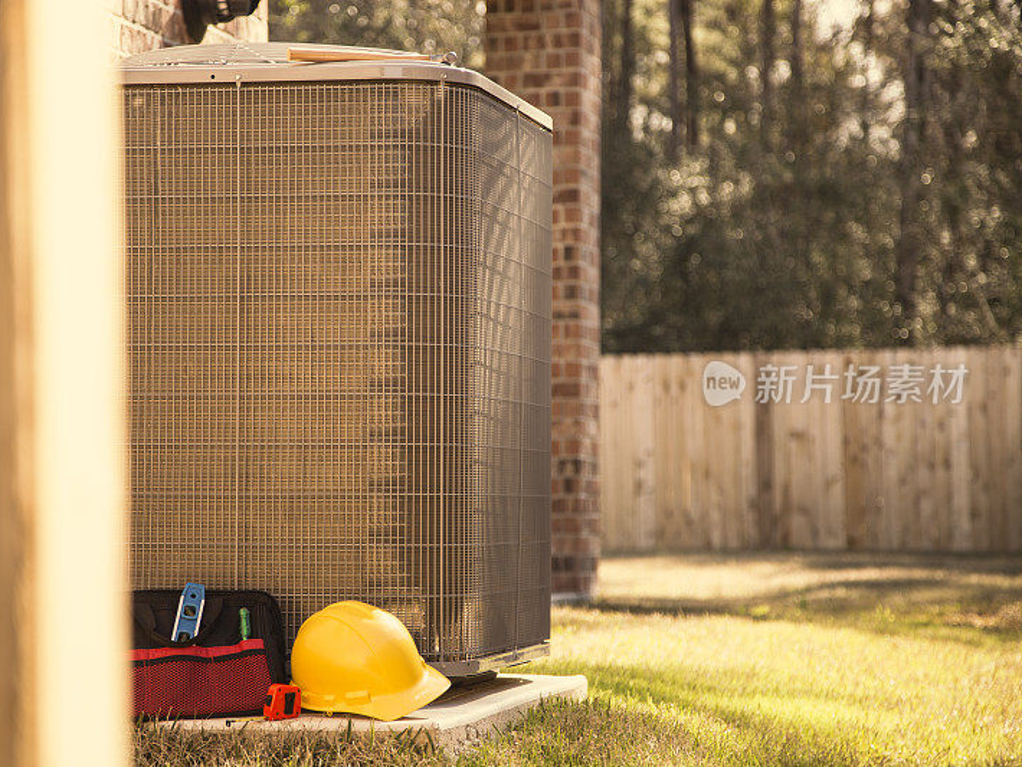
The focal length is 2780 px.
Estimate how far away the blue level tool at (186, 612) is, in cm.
759.8
